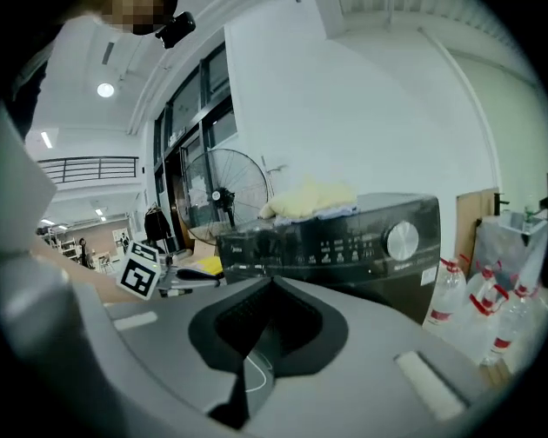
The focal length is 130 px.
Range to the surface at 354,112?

68.3 cm or so.

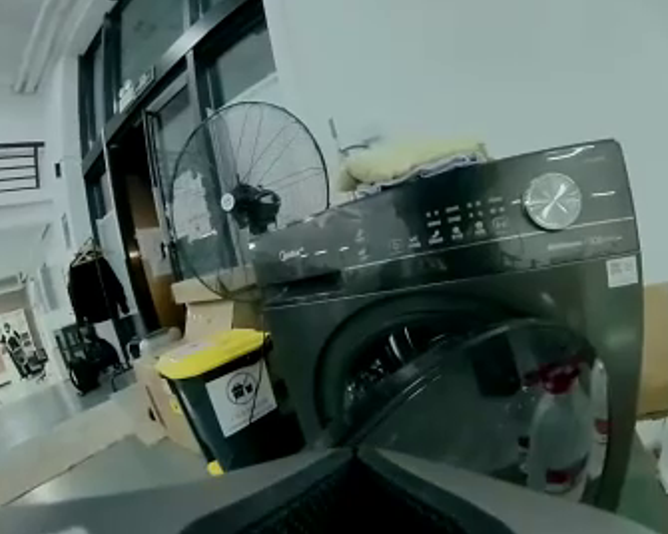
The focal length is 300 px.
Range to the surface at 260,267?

55.5 cm or so.

